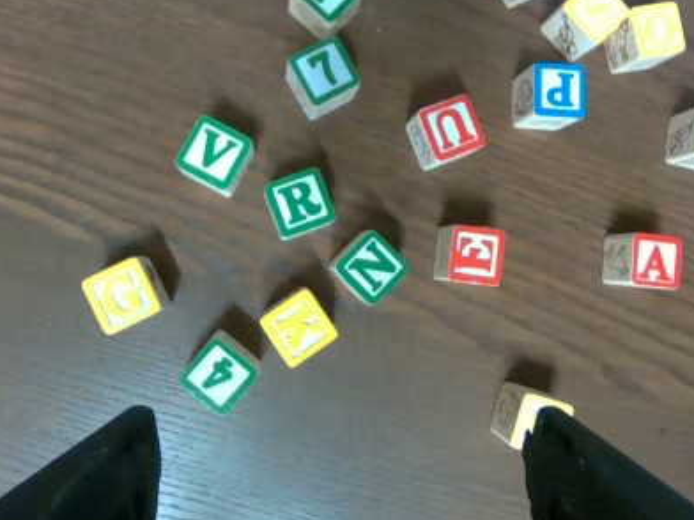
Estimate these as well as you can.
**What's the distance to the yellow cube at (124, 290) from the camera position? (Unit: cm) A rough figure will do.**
The yellow cube at (124, 290) sits about 29 centimetres away.

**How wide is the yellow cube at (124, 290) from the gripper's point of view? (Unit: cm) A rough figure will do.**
roughly 3 centimetres

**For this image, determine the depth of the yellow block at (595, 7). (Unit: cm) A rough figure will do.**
About 32 centimetres from the camera.

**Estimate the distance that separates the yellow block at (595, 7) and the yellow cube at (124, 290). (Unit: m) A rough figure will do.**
Approximately 0.30 metres.

